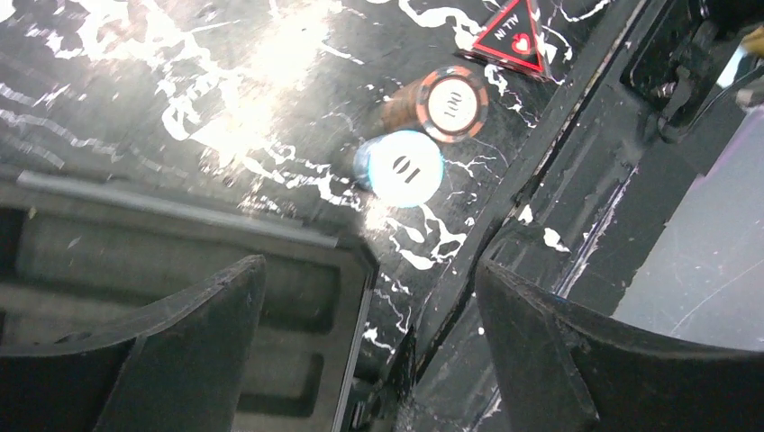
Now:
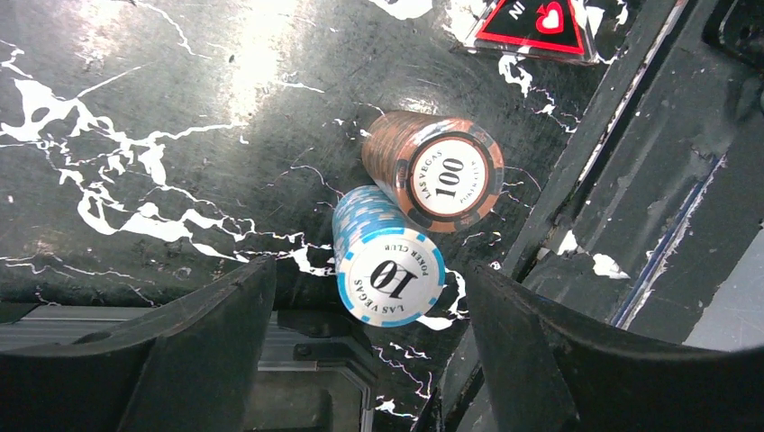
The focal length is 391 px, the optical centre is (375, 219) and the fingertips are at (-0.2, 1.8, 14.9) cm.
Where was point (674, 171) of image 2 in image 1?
[603, 173]
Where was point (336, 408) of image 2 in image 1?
[344, 284]
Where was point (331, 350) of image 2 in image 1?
[346, 239]
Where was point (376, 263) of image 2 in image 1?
[397, 156]
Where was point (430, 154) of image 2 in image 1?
[442, 86]
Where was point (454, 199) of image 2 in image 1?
[454, 120]
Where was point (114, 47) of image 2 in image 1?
[224, 3]
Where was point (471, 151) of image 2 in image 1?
[469, 90]
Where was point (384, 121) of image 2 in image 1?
[404, 87]
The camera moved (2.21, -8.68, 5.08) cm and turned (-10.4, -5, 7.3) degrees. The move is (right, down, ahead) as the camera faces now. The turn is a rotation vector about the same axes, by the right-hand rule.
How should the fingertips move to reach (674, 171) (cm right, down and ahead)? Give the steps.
In image 1: (603, 173)
Lens distortion: small
Corrected for the turn = (603, 173) rotated by (10.4, 5, -7.3) degrees = (650, 59)
Parallax in y = 59 - 171 = -112 px
Pixels from centre = 59 - 219 = -160 px
Depth = (focal length × move down - pixels from centre × move ahead) / parallax = (391 × (-8.68) - (-160) × 5.08) / (-112) = (-3393.88 - (-812.8)) / (-112) = -2581.08 / (-112) = 23.0 cm
Right of the camera ≈ 17.9 cm
Down from the camera ≈ -2.9 cm
Offset = (right, down, depth) - fingertips = (17.9, -2.9, 23.0) - (-0.2, 1.8, 14.9) = (18.1, -4.7, 8.1) cm
If I closed now, would that point be between the fingertips? no
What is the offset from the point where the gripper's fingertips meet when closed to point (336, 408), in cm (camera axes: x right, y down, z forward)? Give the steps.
In image 1: (344, 284)
Lens distortion: small
Corrected for the turn = (344, 284) rotated by (10.4, 5, -7.3) degrees = (382, 214)
Parallax in y = 214 - 408 = -194 px
Pixels from centre = 214 - 219 = -5 px
Depth = (focal length × move down - pixels from centre × move ahead) / parallax = (391 × (-8.68) - (-5) × 5.08) / (-194) = (-3393.88 - (-25.4)) / (-194) = -3368.48 / (-194) = 17.4 cm
Right of the camera = (x - centre x) × depth / focal length = (336 - 375) × 17.4 / 391 = -1.7 cm
Down from the camera = (y - centre y) × depth / focal length = (408 - 219) × 17.4 / 391 = 8.4 cm
Offset = (right, down, depth) - fingertips = (-1.7, 8.4, 17.4) - (-0.2, 1.8, 14.9) = (-1.5, 6.6, 2.5) cm
If I closed now, would that point be between the fingertips? no
